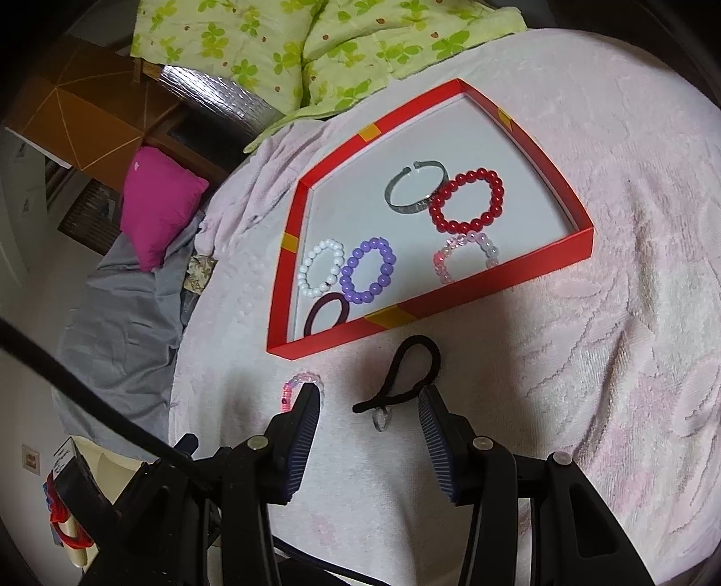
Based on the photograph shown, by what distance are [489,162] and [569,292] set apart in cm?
13.2

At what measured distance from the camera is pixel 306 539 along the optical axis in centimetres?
18.8

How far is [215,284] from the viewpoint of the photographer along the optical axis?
564 mm

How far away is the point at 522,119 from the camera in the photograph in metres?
0.18

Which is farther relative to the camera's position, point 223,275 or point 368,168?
point 223,275

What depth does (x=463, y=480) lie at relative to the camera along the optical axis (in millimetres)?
67

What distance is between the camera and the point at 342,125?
1.519ft

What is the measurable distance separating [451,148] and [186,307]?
2.434 ft

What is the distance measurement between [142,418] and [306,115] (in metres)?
0.91

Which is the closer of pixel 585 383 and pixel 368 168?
pixel 585 383

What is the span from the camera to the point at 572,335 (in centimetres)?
12.1

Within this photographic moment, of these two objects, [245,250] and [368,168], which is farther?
[245,250]

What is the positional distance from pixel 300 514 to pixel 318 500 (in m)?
0.03

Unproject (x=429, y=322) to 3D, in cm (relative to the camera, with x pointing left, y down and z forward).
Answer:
(-4.3, 0.3, 18.2)

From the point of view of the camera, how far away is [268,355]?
30.2 cm

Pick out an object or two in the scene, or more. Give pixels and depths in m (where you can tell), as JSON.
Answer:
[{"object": "black hair tie", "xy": [405, 376]}, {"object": "pink bead bracelet", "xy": [297, 389]}, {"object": "red shallow box", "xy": [450, 298], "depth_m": 0.163}]

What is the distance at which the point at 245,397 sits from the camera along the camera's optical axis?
1.001 feet

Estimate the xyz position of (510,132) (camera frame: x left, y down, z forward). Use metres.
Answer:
(-0.125, -0.160, 0.175)
